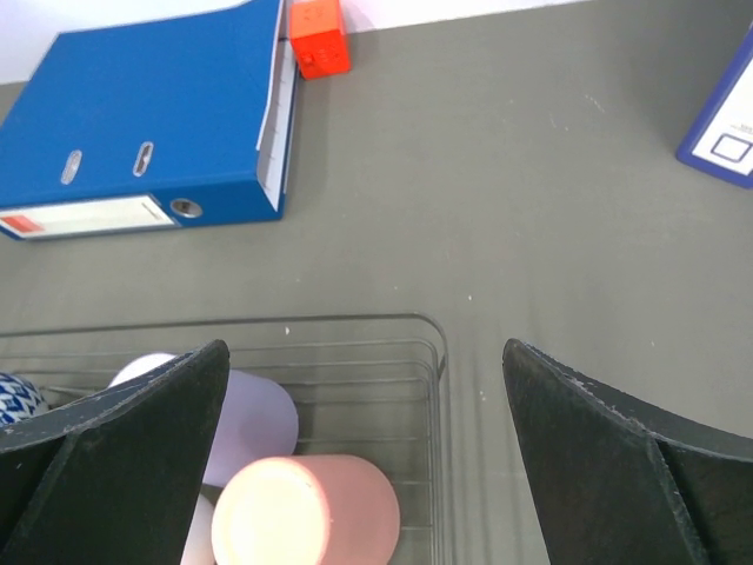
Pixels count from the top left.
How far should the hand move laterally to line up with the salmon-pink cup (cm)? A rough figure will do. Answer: 3 to the left
